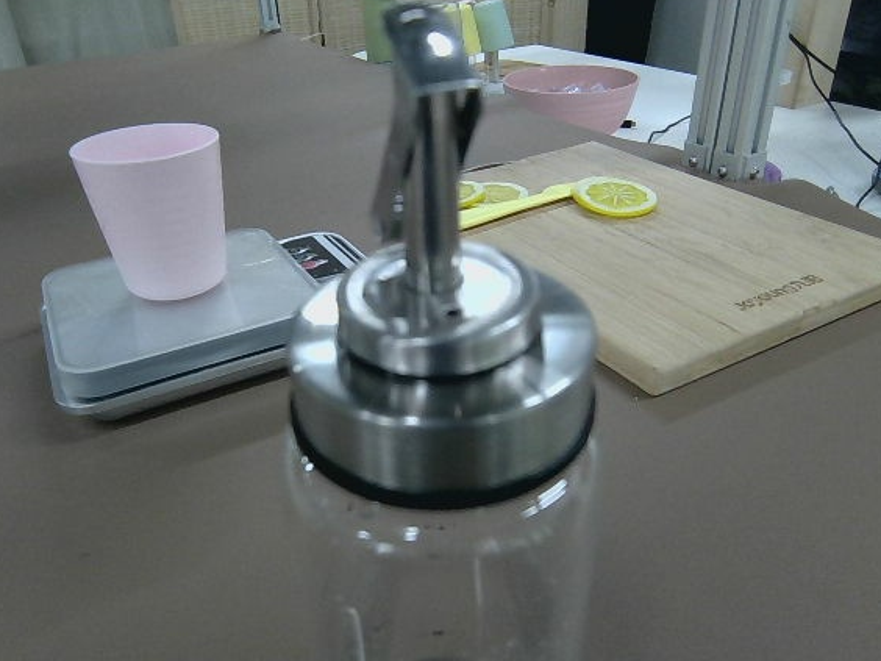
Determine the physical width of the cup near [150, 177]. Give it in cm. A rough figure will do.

6 centimetres.

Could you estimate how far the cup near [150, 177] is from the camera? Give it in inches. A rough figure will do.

14 inches.

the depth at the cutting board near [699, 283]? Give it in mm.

444 millimetres.

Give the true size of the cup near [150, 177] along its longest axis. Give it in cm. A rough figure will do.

10 centimetres.

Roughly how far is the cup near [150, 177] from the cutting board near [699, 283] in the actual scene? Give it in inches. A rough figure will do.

13 inches.

